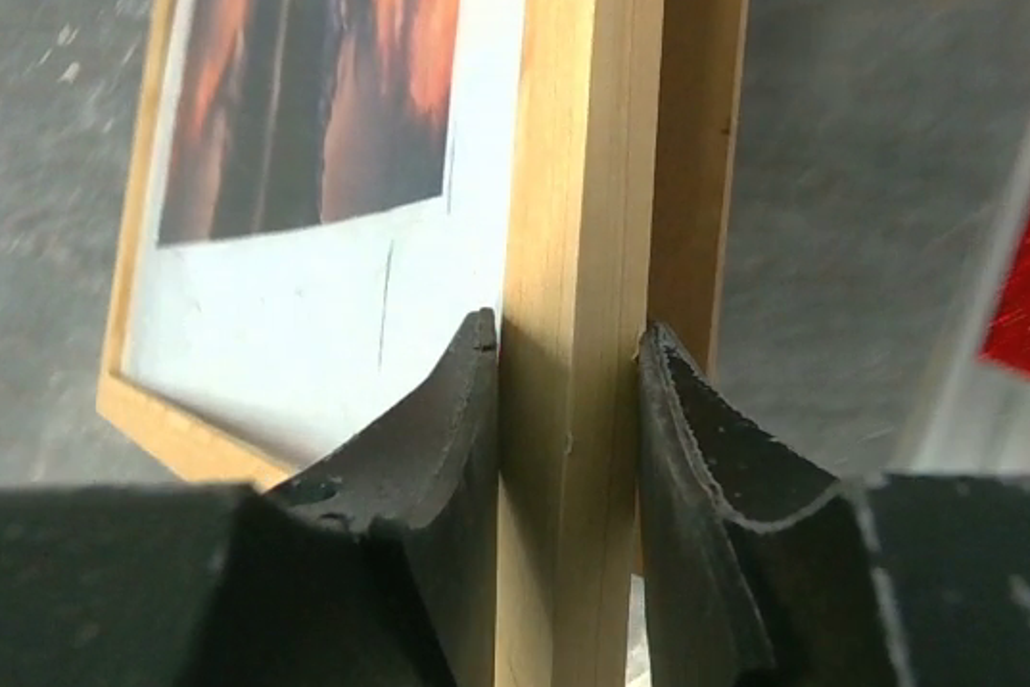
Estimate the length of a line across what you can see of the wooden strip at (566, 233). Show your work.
Actual size ≈ 2.3 cm
Endpoints: (508, 230), (648, 238)
Apparent size = √((648 - 508)² + (238 - 230)²) = 140 px
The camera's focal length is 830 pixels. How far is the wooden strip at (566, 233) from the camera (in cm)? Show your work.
Depth = focal length × actual size / apparent size = 830 × 2.3 / 140 = 13.6 cm
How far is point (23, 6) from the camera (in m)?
0.503
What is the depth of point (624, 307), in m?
0.131
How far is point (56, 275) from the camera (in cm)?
47.2
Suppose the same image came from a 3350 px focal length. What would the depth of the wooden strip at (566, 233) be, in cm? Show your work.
Depth = focal length × actual size / apparent size = 3350 × 2.3 / 140 = 55.0 cm
